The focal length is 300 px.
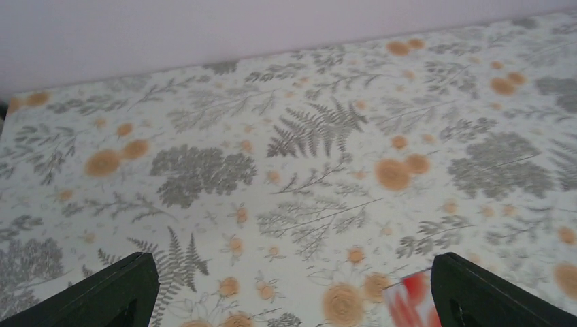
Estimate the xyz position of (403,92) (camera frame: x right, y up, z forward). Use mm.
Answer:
(179, 110, 460)

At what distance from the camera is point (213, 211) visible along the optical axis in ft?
1.108

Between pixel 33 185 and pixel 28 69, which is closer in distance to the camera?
pixel 33 185

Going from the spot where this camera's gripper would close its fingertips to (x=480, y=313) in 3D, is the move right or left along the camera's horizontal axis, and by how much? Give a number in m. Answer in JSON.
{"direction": "right", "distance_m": 0.045}

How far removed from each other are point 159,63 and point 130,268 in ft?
1.434

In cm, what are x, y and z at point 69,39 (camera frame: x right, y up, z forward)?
(-28.7, 16.0, 38.0)

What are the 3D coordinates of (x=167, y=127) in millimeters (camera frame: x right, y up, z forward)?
(-166, 48, 398)

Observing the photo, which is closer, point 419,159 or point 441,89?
point 419,159

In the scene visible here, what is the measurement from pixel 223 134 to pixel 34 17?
258 mm

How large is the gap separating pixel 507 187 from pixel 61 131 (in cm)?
58.6

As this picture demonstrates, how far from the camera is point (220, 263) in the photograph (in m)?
0.307

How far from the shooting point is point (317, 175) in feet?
1.217

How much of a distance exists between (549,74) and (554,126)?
4.99 inches

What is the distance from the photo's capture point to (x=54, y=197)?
1.097ft

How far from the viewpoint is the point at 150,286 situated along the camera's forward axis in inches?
3.59

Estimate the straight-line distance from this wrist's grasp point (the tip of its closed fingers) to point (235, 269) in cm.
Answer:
23.1

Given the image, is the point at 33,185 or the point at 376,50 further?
the point at 376,50

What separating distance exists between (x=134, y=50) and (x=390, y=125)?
1.255ft

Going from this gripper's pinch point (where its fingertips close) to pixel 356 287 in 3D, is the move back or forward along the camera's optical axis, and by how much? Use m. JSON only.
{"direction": "forward", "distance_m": 0.208}

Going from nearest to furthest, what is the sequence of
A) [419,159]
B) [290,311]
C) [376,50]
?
[290,311]
[419,159]
[376,50]

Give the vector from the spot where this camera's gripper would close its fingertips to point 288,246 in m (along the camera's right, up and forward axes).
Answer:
(-0.003, -0.057, 0.227)

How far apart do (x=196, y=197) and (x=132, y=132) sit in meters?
0.137

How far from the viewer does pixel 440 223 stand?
34.6cm

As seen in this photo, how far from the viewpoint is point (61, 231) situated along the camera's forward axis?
31.5 centimetres

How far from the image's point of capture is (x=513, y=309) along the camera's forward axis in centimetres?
6.1

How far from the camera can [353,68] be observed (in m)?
0.483

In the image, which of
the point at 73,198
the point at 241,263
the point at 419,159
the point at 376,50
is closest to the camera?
the point at 241,263
